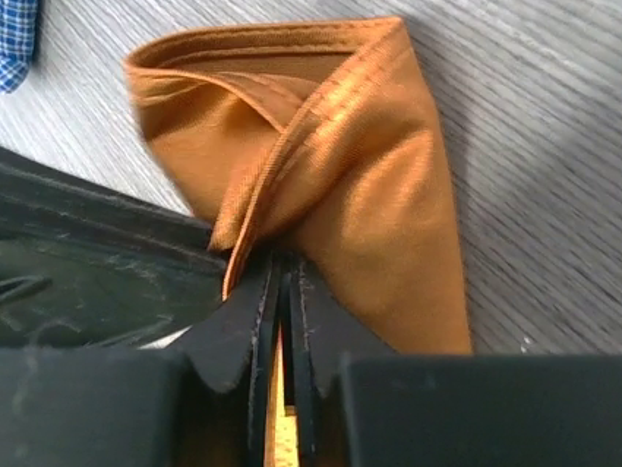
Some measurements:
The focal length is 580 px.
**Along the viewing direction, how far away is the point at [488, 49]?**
5in

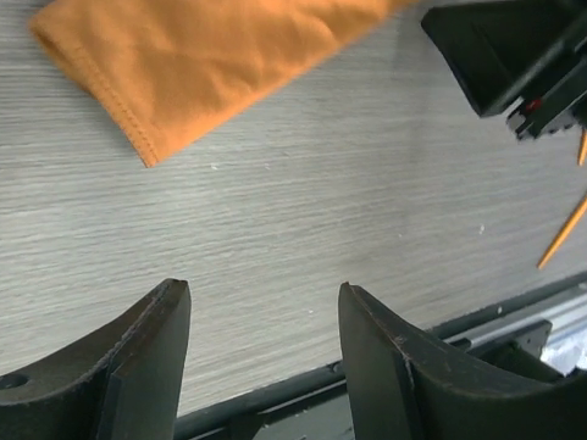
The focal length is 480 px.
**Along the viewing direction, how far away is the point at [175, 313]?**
5in

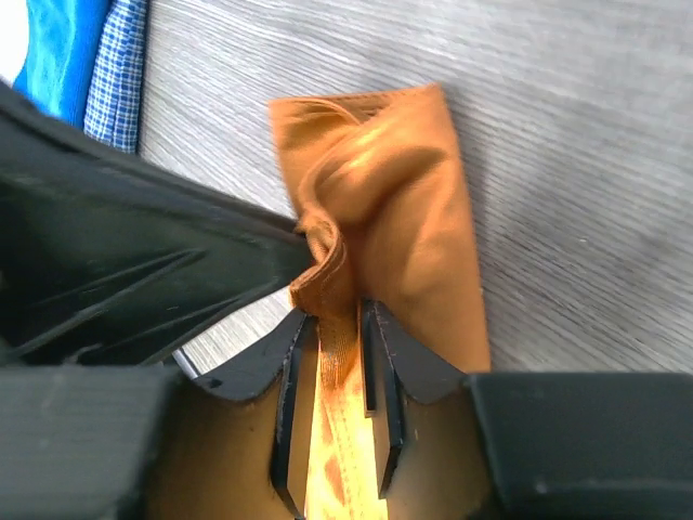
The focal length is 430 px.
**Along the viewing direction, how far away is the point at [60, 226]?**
4in

